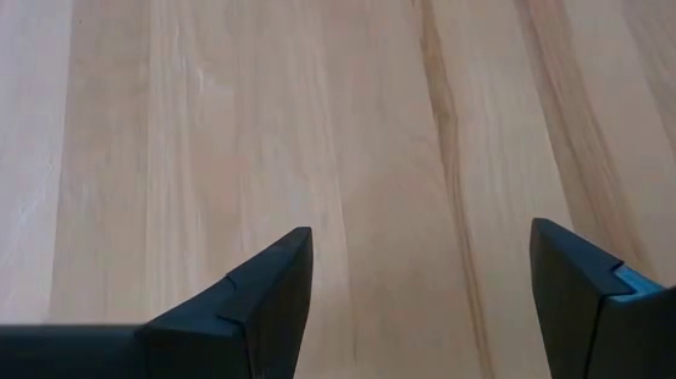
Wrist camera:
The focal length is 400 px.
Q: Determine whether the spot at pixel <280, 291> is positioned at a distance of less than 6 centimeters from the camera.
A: No
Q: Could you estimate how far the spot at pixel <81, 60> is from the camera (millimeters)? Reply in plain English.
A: The depth of the spot at pixel <81, 60> is 201 millimeters.
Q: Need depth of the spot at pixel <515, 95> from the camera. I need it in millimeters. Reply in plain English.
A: Relative to the camera, the spot at pixel <515, 95> sits at a depth of 161 millimeters.
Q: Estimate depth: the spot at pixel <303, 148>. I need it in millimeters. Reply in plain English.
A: The depth of the spot at pixel <303, 148> is 171 millimeters.
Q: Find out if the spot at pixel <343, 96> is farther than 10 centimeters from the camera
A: Yes
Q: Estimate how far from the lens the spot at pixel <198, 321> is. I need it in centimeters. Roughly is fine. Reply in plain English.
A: From where the picture was taken, the spot at pixel <198, 321> is about 6 centimeters away.
